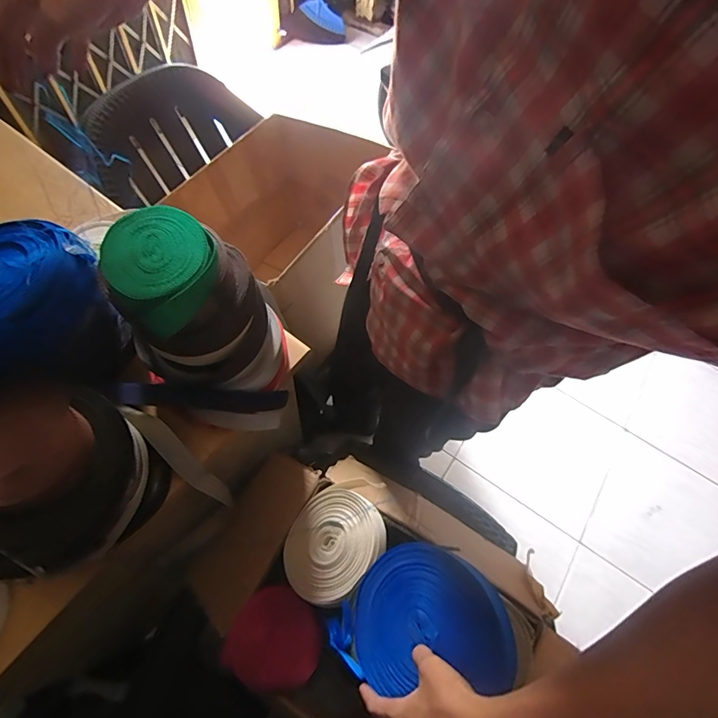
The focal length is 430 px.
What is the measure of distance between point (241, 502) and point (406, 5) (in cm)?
67.8

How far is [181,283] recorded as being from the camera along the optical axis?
0.344m

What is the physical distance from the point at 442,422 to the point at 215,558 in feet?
1.879

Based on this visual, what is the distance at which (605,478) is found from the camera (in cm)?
132.4

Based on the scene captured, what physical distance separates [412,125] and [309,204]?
97.8cm

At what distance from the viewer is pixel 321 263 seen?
2.702ft

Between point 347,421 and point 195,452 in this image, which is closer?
point 195,452

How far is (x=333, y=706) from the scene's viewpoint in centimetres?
56.4

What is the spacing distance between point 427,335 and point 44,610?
480 millimetres

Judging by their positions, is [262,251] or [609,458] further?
[609,458]

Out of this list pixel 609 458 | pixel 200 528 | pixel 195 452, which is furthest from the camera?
pixel 609 458

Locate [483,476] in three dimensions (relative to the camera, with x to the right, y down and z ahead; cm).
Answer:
(40.0, 37.7, 141.6)

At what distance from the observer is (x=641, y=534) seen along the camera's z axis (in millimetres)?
1242

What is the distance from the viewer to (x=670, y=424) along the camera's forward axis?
138.1 cm

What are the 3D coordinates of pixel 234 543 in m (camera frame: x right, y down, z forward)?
(-0.193, 0.283, 0.664)

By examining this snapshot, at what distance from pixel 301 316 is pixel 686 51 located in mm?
733

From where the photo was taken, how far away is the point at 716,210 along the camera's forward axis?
0.160 m

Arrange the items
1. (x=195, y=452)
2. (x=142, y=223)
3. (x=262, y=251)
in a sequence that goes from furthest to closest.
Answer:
1. (x=262, y=251)
2. (x=195, y=452)
3. (x=142, y=223)

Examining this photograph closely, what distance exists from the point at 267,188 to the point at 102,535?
0.945m

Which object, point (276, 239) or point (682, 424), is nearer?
point (276, 239)

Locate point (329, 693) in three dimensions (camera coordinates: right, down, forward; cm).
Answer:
(-3.9, 43.5, 56.9)

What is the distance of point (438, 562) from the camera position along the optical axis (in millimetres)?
483

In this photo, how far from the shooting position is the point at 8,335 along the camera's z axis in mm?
385
